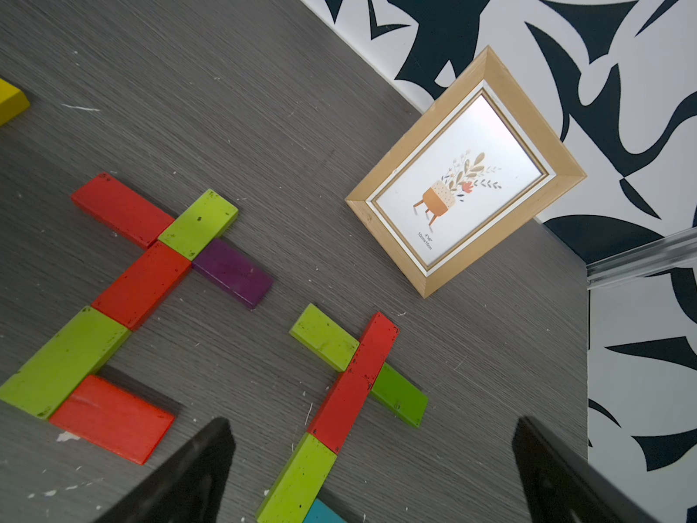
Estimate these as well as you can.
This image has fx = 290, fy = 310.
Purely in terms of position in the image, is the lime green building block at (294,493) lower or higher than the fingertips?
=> lower
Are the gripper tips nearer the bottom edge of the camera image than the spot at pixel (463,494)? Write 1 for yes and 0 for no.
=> 0
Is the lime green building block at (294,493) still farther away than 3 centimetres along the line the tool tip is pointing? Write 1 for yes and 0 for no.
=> 1
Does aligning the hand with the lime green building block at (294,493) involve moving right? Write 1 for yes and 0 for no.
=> 0
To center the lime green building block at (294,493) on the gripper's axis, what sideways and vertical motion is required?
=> left by 6.3 centimetres and down by 14.9 centimetres
